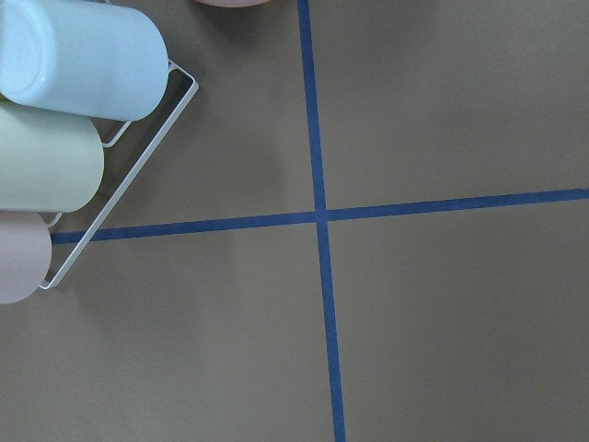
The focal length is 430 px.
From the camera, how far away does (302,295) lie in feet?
1.260

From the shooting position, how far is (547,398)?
15.04 inches

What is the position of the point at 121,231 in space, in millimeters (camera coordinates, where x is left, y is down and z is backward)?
(156, 7, -385)

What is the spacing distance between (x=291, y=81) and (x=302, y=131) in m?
0.045

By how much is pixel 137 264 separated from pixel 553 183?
378mm

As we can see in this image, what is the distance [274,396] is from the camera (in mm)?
386

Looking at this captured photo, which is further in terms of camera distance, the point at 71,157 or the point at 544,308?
the point at 544,308

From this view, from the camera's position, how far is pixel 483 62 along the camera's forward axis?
1.242 feet

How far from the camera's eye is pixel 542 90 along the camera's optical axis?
37.8 cm

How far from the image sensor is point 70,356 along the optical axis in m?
0.388

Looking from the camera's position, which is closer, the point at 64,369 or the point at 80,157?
the point at 80,157

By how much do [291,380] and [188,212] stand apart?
178 millimetres

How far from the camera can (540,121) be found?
0.379m

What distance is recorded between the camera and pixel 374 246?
1.255 feet

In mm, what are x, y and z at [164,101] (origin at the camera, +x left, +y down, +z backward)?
(116, -108, -379)

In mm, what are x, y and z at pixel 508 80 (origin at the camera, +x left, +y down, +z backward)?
(-189, -127, -378)

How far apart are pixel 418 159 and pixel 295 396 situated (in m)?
0.239

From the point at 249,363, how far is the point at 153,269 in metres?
0.121

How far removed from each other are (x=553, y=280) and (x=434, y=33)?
243mm

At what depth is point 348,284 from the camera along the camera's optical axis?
15.09 inches
